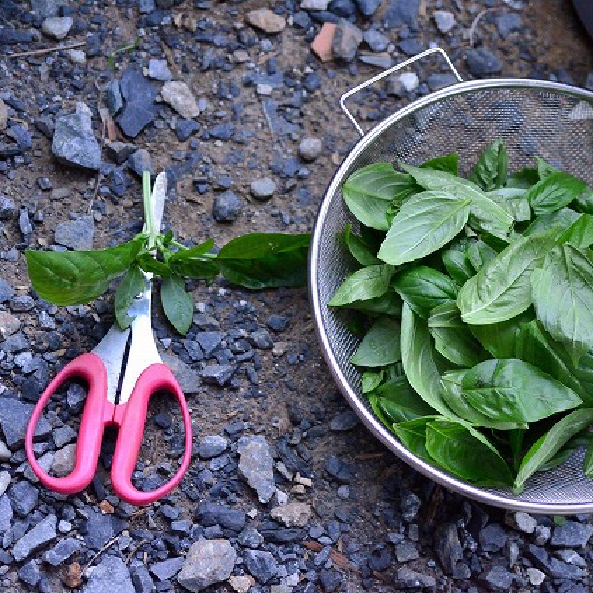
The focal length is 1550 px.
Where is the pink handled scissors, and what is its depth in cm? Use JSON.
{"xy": [118, 398], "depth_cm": 82.2}
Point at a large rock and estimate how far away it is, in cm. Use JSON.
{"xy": [76, 139], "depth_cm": 88.1}
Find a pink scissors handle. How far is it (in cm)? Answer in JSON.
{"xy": [136, 435], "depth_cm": 81.2}
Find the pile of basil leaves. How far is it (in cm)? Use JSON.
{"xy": [519, 320], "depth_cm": 81.3}
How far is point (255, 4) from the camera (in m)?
0.958
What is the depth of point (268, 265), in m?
0.875
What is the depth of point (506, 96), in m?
0.918
